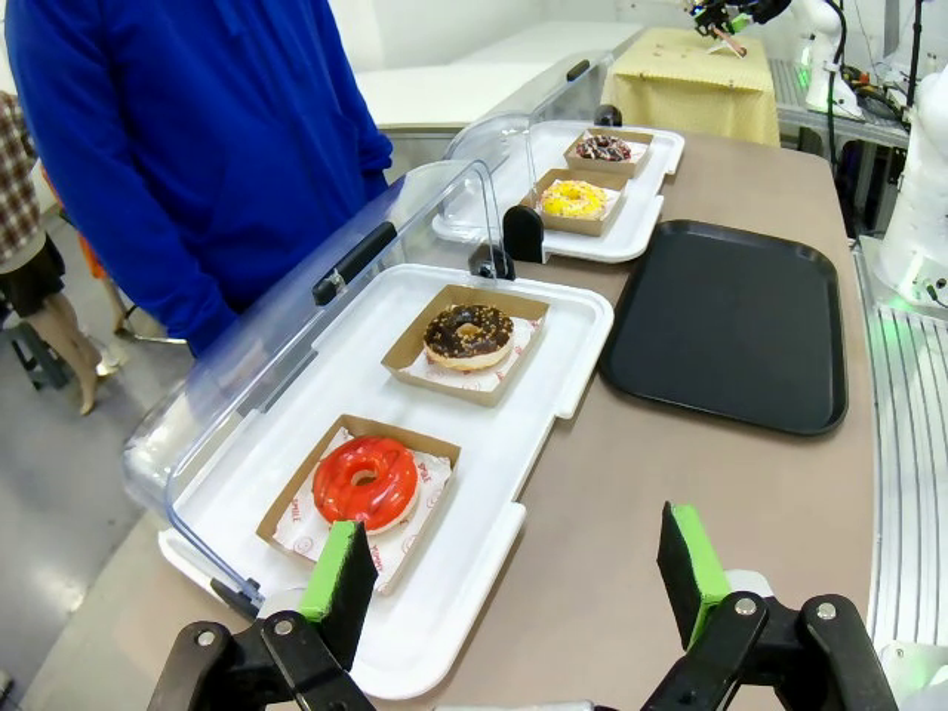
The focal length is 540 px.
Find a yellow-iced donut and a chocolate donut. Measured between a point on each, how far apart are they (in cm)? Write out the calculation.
Yellow-iced donut: at (568, 199), depth ≈ 73.9 cm
Chocolate donut: at (468, 336), depth ≈ 56.0 cm
Difference across the image ≈ 25.1 cm
Depth difference = 73.9 − 56.0 = 17.9 cm
Distance = √(difference across the image² + depth difference²) = √(25.1² + 17.9²) = 30.8 cm
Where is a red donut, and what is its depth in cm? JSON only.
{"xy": [366, 480], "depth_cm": 43.9}
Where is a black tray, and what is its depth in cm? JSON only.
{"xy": [729, 326], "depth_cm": 55.7}
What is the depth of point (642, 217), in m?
0.70
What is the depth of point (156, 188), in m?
0.54
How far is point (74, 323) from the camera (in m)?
2.01
